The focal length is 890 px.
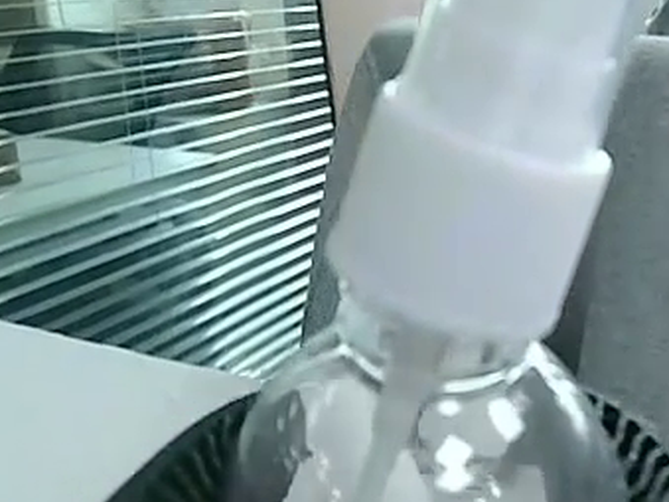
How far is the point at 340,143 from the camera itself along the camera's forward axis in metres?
0.516

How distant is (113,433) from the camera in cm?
45.8

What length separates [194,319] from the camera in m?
1.083

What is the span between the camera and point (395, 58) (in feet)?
1.539

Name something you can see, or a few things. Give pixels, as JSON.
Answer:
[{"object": "spray-topped bottle", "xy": [439, 372]}]

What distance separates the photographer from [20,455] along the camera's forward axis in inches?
17.50

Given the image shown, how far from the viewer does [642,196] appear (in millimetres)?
378

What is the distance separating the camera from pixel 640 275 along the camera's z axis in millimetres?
384

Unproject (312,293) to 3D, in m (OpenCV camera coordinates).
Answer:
(-0.013, 0.025, 0.534)

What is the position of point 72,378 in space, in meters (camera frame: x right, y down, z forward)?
(-0.145, 0.071, 0.517)

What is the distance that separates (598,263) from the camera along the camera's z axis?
0.400m
